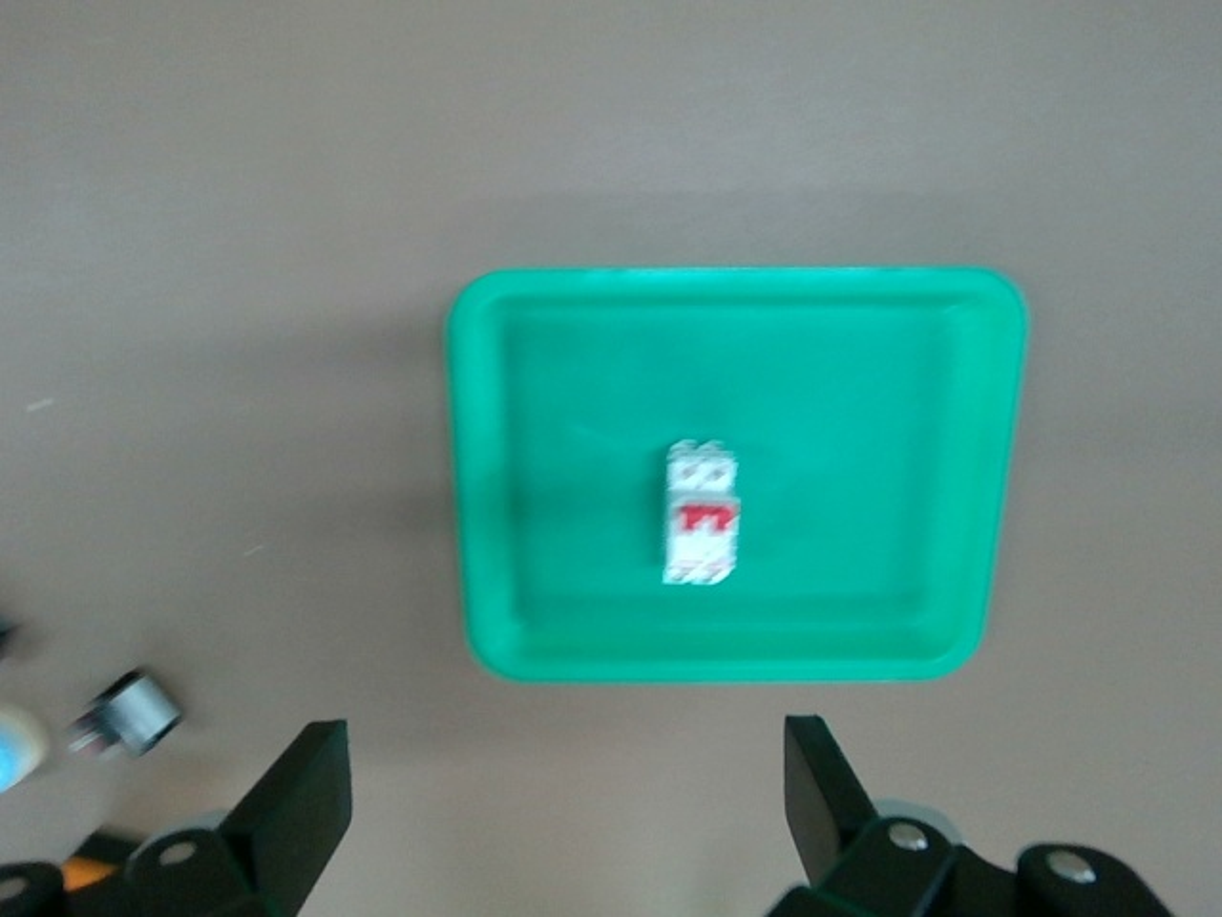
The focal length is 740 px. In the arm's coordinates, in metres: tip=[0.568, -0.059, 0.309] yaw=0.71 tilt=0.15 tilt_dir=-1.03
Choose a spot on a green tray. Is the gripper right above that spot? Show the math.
Green tray: pixel (860, 386)
Spot straight below the gripper: (605, 424)
Error right in the image ≈ 0.159 m
Error up in the image ≈ 0.023 m
Image right, in the arm's axes = (cos(yaw), sin(yaw)) = (cos(0.71), sin(0.71)) = (0.758, 0.652)
Image up, in the arm's axes = (-sin(yaw), cos(yaw)) = (-0.652, 0.758)
Move = error right × image right + error up × image up = 0.159 × (0.758, 0.652) + 0.023 × (-0.652, 0.758) = (0.106, 0.121) m
New position = tip + move = (0.568, -0.059) + (0.106, 0.121) = (0.674, 0.062) m
Length of the move = √(0.106² + 0.121²) = 0.161 m
Lined up (within 0.02 m)? 0.161 ≥ 0.02, so no
